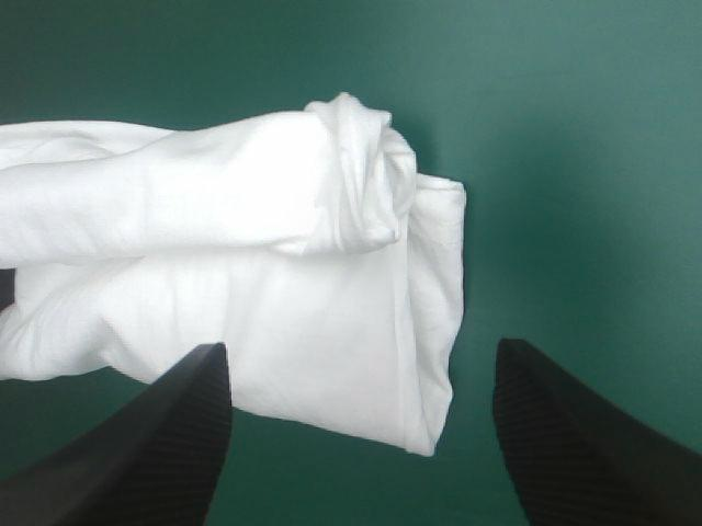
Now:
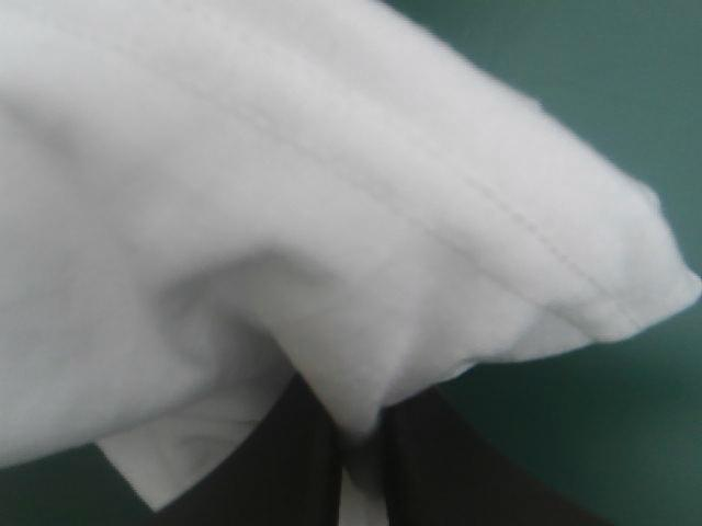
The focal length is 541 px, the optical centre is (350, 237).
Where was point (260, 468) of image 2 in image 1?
on the gripper
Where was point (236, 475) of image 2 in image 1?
on the gripper
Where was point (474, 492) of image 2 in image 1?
on the gripper
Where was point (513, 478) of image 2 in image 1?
on the gripper
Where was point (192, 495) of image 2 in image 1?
on the gripper
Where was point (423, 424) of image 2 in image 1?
on the gripper
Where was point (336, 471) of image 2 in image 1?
on the gripper
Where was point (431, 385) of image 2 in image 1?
on the gripper
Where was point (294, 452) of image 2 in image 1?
on the gripper
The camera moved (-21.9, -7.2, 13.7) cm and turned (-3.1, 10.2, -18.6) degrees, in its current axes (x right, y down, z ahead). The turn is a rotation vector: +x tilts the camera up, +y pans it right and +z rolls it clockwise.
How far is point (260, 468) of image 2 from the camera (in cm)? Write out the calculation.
Same point in image 1: it moves with the camera, so can't triangulate
Depth ≈ 7.3 cm
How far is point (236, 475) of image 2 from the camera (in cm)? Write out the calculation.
Same point in image 1: it moves with the camera, so can't triangulate
Depth ≈ 7.1 cm
